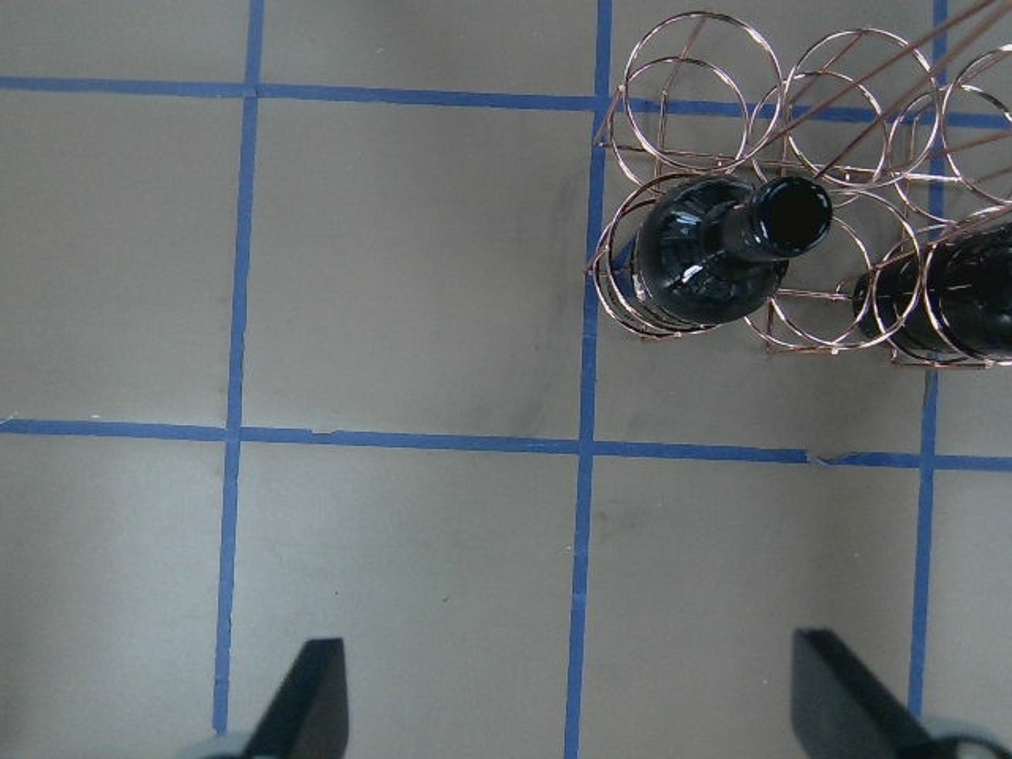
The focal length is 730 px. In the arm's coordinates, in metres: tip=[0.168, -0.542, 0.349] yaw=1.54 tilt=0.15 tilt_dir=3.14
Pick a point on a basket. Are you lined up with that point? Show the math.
Basket: pixel (712, 95)
Going straight down, the gripper lands at: (531, 491)
Error right in the picture ≈ 0.129 m
Error up in the picture ≈ 0.273 m
Picture right, in the arm's axes = (cos(yaw), sin(yaw)) = (cos(1.54), sin(1.54)) = (0.031, 1.000)
Picture up, in the arm's axes = (-sin(yaw), cos(yaw)) = (-1.000, 0.031)
Move = error right × picture right + error up × picture up = 0.129 × (0.031, 1.000) + 0.273 × (-1.000, 0.031) = (-0.269, 0.137) m
New position = tip + move = (0.168, -0.542) + (-0.269, 0.137) = (-0.101, -0.405) m
Distance to move = √((-0.269)² + 0.137²) = 0.302 m
Lined up (within 0.02 m)? 0.302 ≥ 0.02, so no
